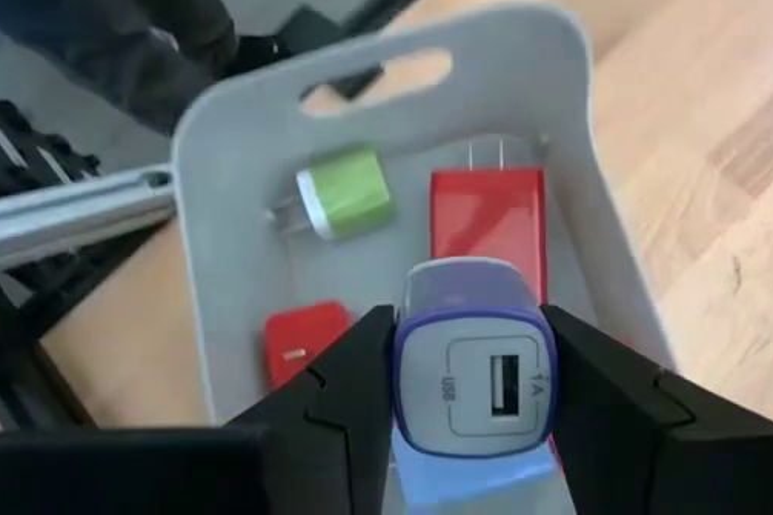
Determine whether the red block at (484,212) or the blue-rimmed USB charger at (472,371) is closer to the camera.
the blue-rimmed USB charger
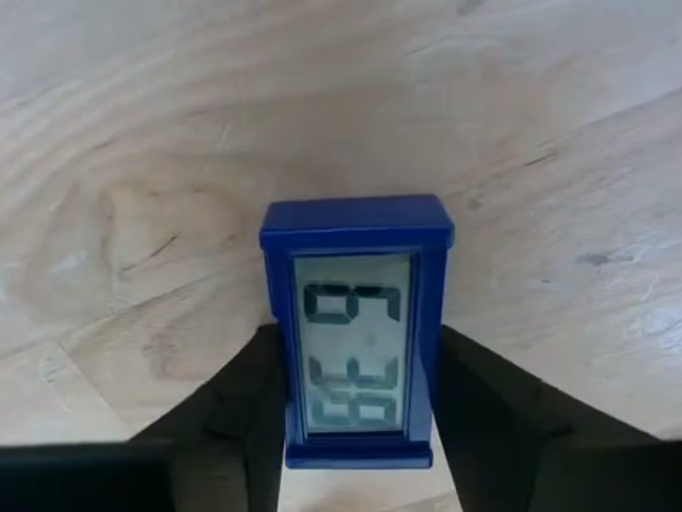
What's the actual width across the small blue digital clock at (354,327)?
3 centimetres
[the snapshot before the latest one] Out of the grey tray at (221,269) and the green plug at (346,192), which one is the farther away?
the green plug
